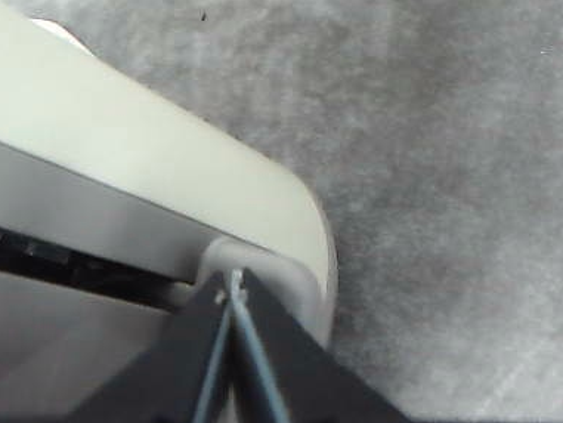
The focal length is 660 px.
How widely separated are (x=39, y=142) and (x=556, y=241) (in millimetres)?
145

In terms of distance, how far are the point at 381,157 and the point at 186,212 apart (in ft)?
0.322

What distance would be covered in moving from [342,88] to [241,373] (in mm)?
160

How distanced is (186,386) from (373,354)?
0.455ft

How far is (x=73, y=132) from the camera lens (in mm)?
133

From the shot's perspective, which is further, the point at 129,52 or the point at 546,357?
the point at 129,52

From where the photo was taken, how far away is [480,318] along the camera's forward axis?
20.3cm

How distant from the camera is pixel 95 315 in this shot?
0.458 feet

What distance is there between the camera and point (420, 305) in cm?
21.4

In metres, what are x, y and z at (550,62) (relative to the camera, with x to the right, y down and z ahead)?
(0.083, -0.046, 0.211)

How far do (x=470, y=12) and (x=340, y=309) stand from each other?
4.37 inches

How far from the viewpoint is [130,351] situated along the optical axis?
0.488 feet

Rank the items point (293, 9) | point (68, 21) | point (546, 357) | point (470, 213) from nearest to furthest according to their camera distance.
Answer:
point (546, 357)
point (470, 213)
point (293, 9)
point (68, 21)

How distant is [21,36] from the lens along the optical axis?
130 mm

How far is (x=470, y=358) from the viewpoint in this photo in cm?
20.2

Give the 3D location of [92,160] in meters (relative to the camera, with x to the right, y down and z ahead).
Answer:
(-0.039, -0.011, 0.136)

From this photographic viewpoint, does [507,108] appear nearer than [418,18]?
Yes

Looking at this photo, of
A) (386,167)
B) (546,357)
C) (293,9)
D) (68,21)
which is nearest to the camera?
(546,357)

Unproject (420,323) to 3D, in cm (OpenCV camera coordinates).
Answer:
(4.2, 3.4, 21.2)

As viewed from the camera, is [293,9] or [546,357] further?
[293,9]

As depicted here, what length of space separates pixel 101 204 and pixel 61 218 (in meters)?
0.010

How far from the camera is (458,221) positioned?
0.701ft

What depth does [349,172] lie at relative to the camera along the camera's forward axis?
240 millimetres
